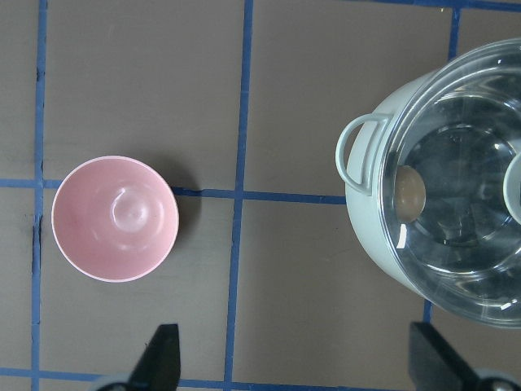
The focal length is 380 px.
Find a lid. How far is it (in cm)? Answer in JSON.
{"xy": [449, 195], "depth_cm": 41.7}
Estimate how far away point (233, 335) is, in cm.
46.4
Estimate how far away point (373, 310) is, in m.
0.462
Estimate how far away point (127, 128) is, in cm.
44.9
